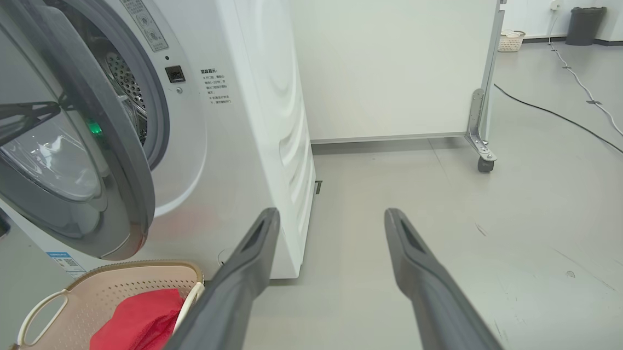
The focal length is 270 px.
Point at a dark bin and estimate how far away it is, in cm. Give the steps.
Position in the image: (585, 21)
Edge pixels: (569, 22), (598, 28)
Apparent span = sqrt((598 - 569)^2 + (28 - 22)^2) = 30 px
Real span: about 20.6 cm
Distance from the camera = focal length * real span / apparent span = 270 * 20.6 / 30 = 185.4 cm
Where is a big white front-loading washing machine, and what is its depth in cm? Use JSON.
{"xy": [105, 118], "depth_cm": 24.6}
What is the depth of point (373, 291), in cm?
58.3
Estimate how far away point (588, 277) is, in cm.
53.7
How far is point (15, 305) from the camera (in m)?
0.654
